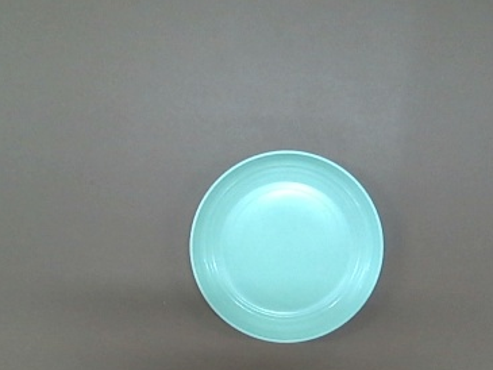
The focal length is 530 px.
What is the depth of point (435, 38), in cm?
52.9
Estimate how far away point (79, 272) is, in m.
0.564
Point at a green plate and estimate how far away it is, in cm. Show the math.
Position in the image: (287, 247)
Edge pixels: (189, 246), (384, 246)
Apparent size = 384 - 189 = 195 px
True size ≈ 19.8 cm
Distance from the camera = focal length * true size / apparent size = 530 * 19.8 / 195 = 53.8 cm
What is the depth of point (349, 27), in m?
0.528
